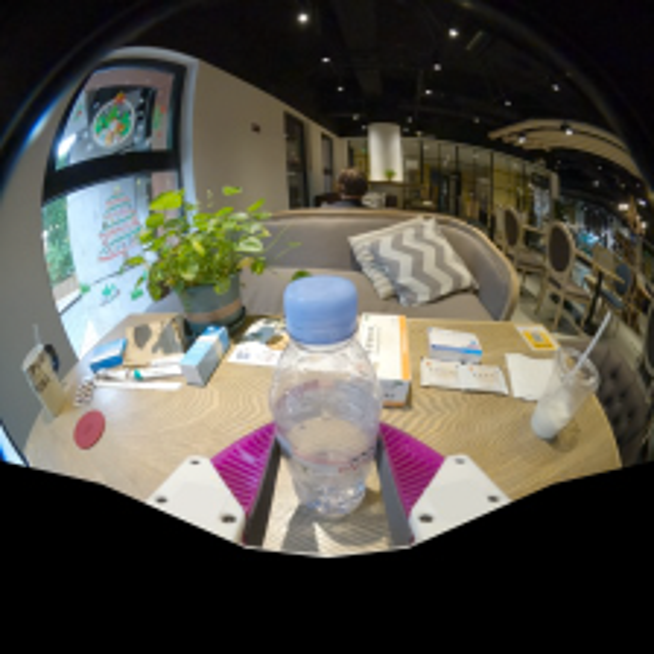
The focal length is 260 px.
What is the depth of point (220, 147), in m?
1.574
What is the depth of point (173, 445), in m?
0.255
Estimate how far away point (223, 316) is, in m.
0.459
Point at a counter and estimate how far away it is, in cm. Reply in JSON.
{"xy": [162, 424], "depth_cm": 28.2}
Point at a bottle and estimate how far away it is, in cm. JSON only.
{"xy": [325, 404], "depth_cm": 10.7}
